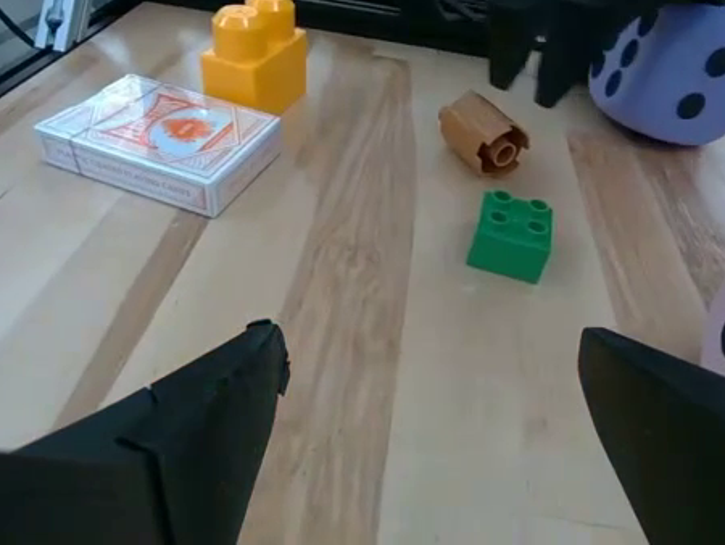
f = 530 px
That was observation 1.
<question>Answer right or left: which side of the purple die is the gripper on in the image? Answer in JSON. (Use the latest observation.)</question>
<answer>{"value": "left"}</answer>
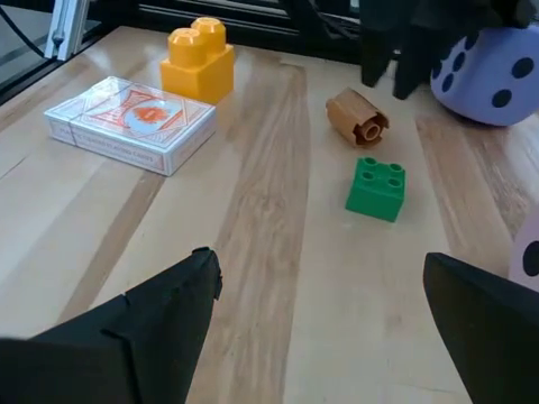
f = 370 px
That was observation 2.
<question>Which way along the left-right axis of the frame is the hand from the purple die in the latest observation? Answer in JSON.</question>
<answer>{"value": "left"}</answer>
